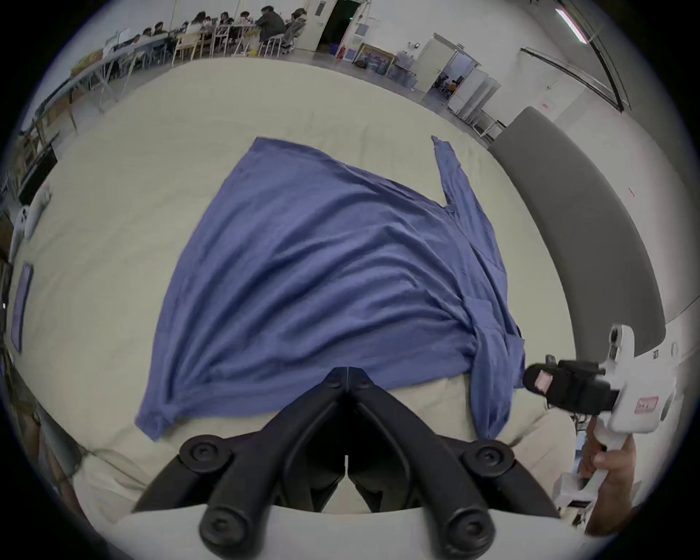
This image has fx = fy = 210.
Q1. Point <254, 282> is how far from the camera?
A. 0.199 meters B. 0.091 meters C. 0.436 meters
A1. A

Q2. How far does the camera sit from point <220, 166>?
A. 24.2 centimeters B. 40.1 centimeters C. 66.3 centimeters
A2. A

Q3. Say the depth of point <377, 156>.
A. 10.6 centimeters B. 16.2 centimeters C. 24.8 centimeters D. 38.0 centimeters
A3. D

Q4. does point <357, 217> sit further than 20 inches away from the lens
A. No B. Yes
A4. A

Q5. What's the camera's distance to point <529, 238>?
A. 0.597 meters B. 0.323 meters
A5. A

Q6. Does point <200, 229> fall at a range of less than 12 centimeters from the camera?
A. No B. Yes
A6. A

